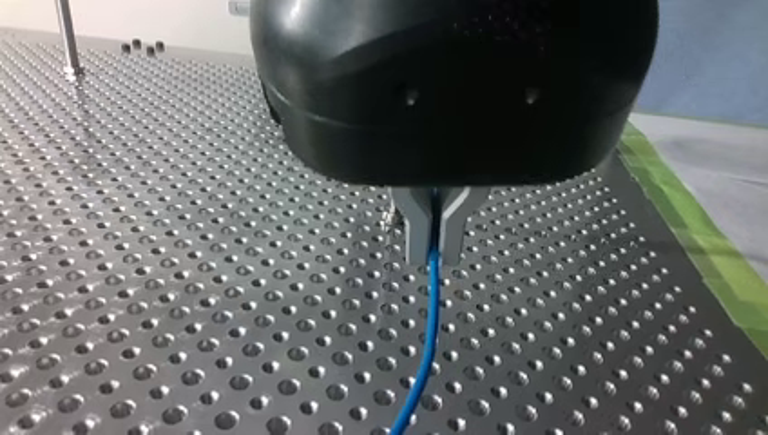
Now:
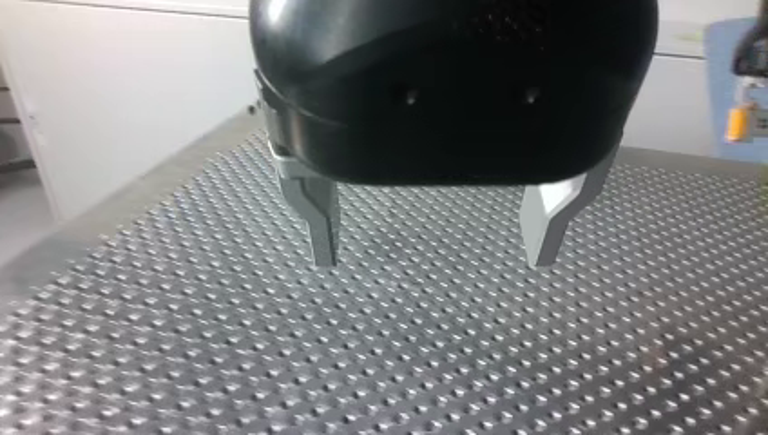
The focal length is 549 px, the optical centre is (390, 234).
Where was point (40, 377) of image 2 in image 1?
out of view
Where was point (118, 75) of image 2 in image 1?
out of view
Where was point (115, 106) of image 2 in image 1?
out of view
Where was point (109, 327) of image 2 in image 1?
out of view
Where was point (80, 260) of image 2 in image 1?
out of view
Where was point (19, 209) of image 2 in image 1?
out of view
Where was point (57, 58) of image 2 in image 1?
out of view
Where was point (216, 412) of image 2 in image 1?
out of view
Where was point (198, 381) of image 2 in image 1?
out of view
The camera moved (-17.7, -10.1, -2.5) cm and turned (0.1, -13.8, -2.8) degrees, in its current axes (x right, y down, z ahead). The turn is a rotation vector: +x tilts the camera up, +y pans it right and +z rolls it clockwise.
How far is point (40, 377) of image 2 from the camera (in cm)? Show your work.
Same point in image 1: out of view, so can't triangulate
Depth ~ 33.8 cm
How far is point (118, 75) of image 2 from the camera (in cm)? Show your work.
Same point in image 1: out of view, so can't triangulate
Depth ~ 137.4 cm
